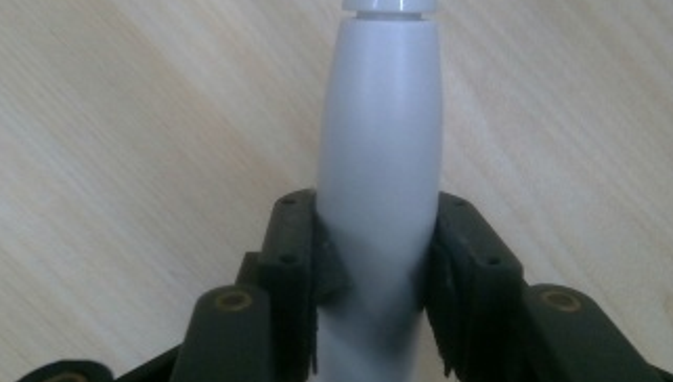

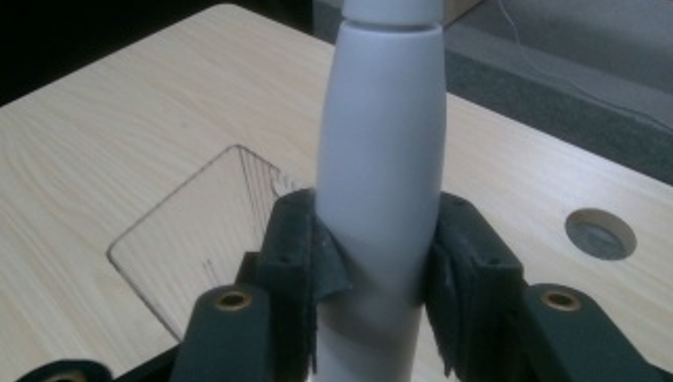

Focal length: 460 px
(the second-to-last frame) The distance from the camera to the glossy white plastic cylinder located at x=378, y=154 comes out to 8cm.
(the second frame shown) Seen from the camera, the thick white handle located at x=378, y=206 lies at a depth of 8cm.
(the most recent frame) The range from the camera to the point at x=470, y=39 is 162cm.
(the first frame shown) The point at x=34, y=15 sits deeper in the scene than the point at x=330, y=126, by 5cm.
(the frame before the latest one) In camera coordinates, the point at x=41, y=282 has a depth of 15cm.
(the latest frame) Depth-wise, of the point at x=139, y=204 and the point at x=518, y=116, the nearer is the point at x=139, y=204.
